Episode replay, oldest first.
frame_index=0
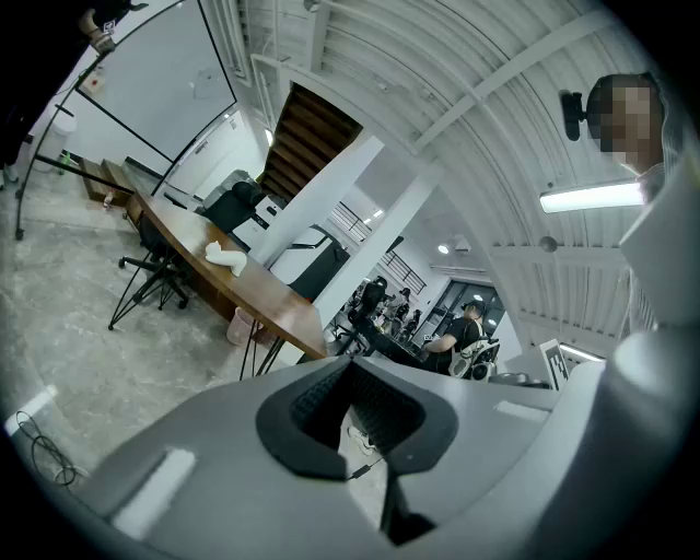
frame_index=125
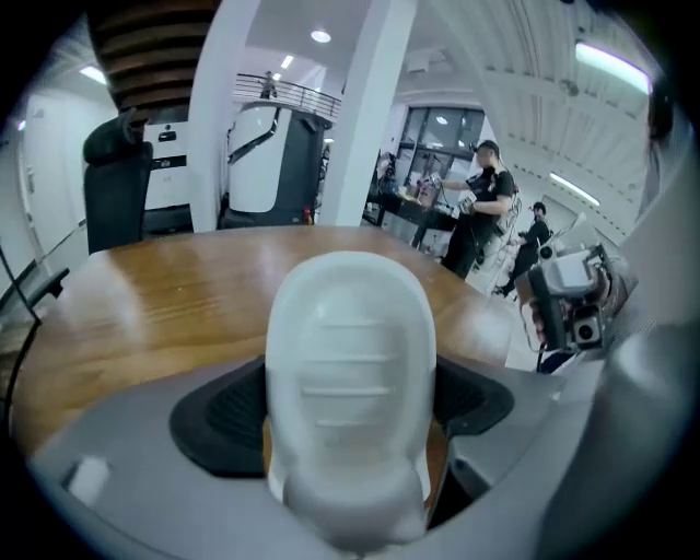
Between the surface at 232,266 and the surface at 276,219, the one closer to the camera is the surface at 232,266.
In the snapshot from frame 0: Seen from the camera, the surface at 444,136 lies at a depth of 1.35 m.
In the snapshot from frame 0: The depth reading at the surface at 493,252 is 2.09 m.
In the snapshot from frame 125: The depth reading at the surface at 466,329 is 0.28 m.
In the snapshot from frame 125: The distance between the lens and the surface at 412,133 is 5.56 m.
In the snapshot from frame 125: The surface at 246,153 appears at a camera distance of 0.86 m.
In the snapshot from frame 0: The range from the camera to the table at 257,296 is 0.56 m.
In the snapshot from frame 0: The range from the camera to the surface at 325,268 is 1.94 m.
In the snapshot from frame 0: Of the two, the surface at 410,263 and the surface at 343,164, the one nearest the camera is the surface at 343,164.
